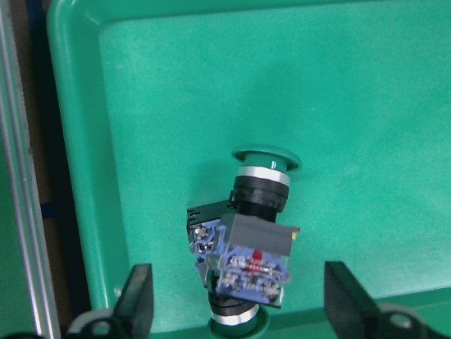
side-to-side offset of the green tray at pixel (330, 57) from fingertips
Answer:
right 6.3 cm
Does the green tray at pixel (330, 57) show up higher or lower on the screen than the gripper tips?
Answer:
higher
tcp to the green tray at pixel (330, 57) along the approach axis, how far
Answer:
8.6 cm
